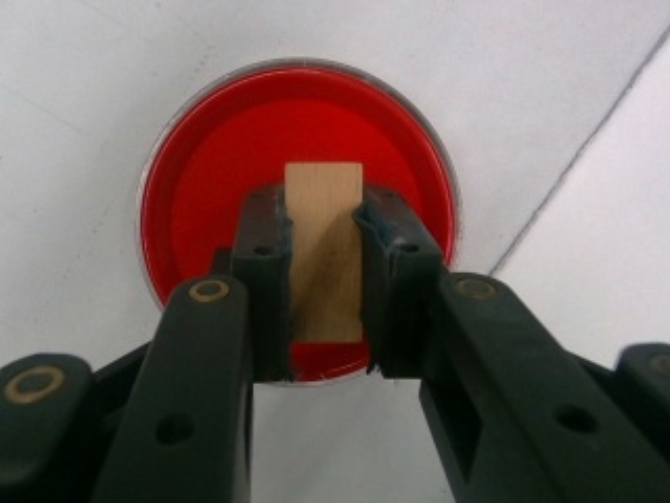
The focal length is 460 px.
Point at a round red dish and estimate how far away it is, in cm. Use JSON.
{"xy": [294, 110], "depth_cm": 10.8}
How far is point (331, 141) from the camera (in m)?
0.108
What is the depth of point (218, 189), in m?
0.111
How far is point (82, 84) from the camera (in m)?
0.122
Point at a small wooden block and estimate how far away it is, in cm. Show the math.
Location: (323, 183)
Opposite edges: (323, 164), (323, 340)
Apparent size = 340 − 164 = 176 px
Physical size ≈ 3.6 cm
Depth = focal length × physical size ÷ apparent size = 460 × 3.6 ÷ 176 = 9.4 cm
